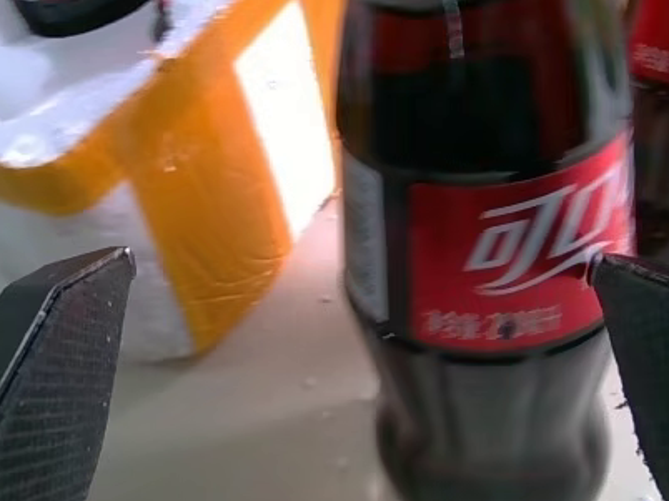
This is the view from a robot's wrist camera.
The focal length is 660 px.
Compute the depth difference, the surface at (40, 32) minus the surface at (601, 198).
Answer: Roughly 14.8 cm farther from the camera.
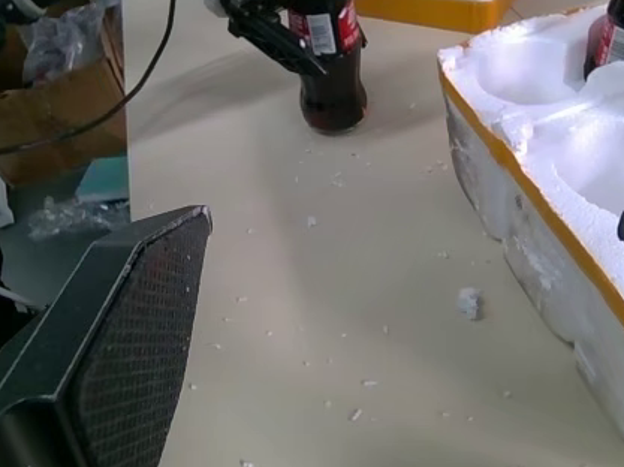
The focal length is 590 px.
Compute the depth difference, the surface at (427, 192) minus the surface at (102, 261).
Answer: Roughly 34.0 cm farther from the camera.
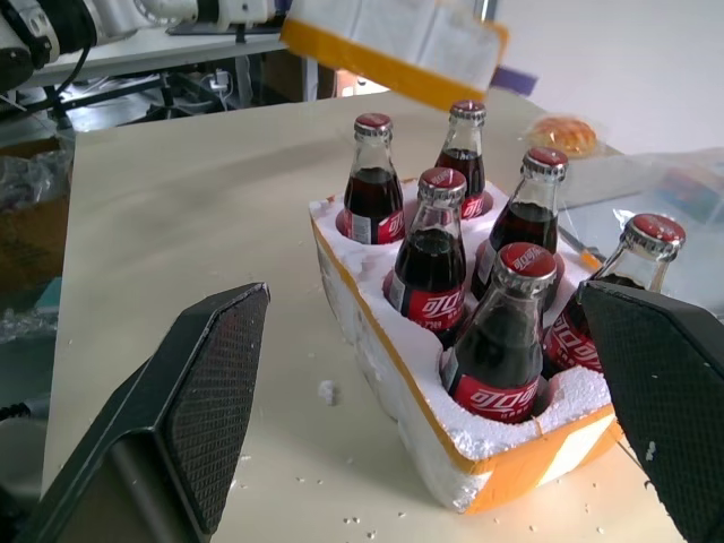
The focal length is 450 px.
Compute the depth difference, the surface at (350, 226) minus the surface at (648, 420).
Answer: Roughly 27.1 cm farther from the camera.
